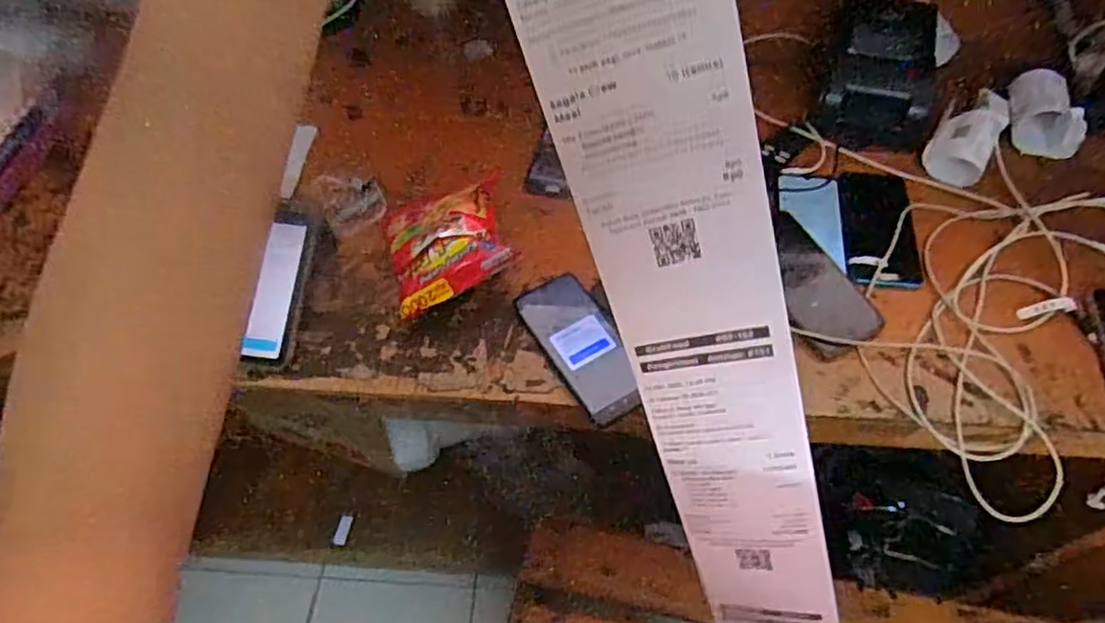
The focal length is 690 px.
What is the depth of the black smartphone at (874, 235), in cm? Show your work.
Opposite edges: (871, 173), (885, 286)
True span across the view ≈ 12.8 cm
Span in pixels = √((885 - 871)² + (286 - 173)²) = 114 px
Distance from the camera = focal length × true span / span in pixels = 690 × 12.8 / 114 = 77.5 cm
